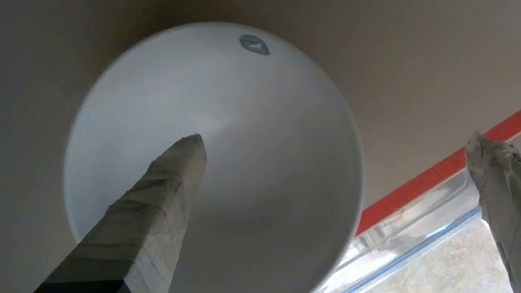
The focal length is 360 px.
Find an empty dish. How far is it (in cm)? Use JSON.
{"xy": [263, 131], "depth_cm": 17.0}
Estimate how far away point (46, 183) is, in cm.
21.4
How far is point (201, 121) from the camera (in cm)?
17.4
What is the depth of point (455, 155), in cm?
18.6
